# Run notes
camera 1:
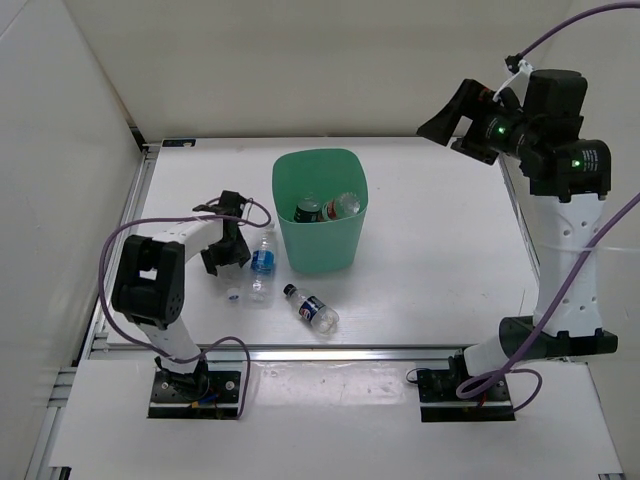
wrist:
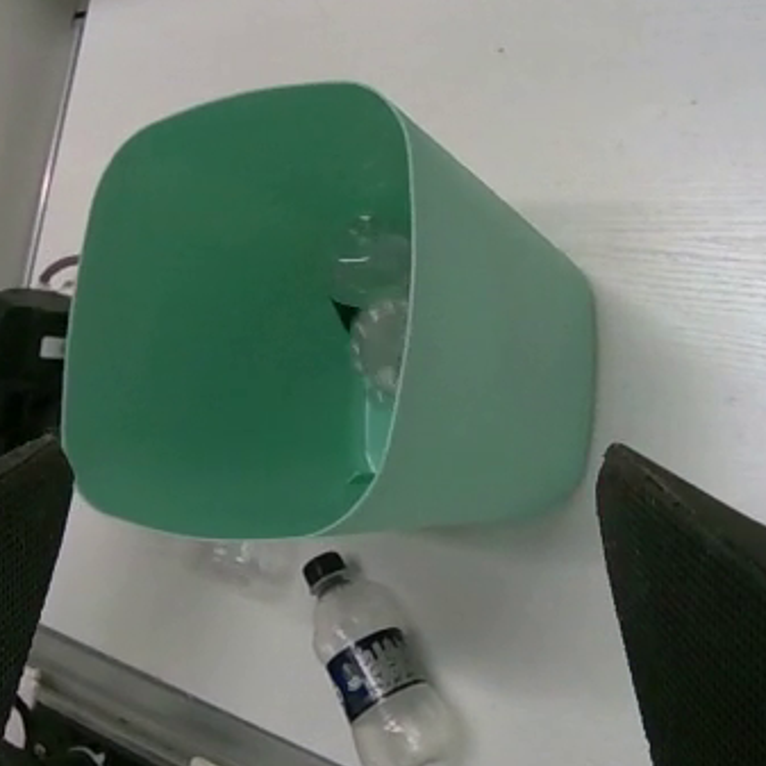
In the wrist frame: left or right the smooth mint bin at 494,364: right
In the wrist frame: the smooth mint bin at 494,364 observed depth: 417 mm
